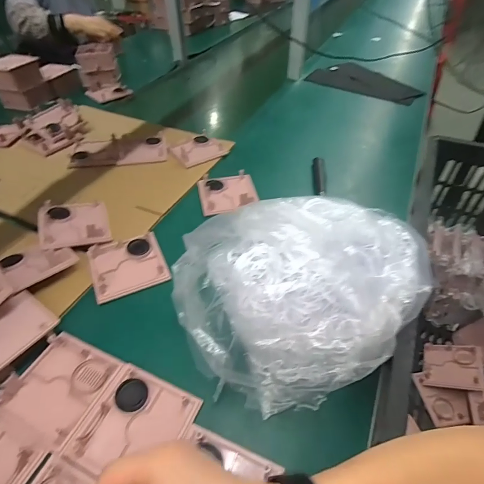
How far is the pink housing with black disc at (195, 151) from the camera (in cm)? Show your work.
Opposite edges: (175, 157), (221, 142)
Actual span ≈ 11.2 cm
Span in pixels = √((221 − 175)² + (157 − 142)²) = 48 px
Focal length ≈ 330 px
Distance from the camera = focal length × actual span / span in pixels = 330 × 11.2 / 48 = 77.0 cm
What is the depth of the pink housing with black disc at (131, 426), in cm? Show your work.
Opposite edges: (166, 381), (95, 475)
Actual span ≈ 13.0 cm
Span in pixels = √((166 − 95)² + (475 − 381)²) = 118 px
Distance from the camera = focal length × actual span / span in pixels = 330 × 13.0 / 118 = 36.4 cm
